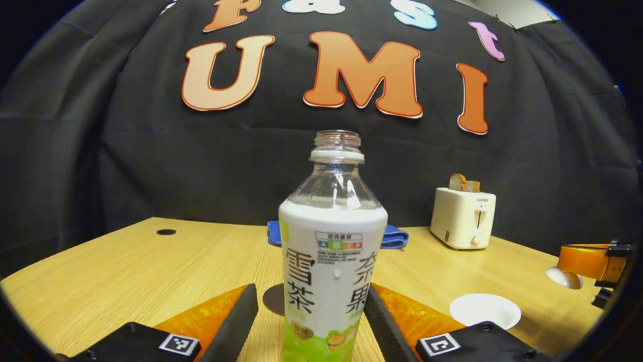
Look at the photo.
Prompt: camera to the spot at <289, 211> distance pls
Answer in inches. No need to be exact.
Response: 4 inches

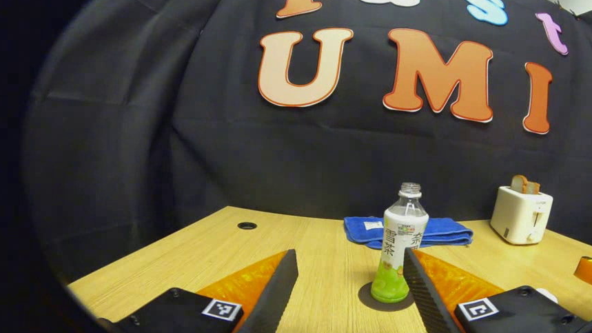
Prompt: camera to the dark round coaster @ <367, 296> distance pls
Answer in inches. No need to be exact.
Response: 11 inches

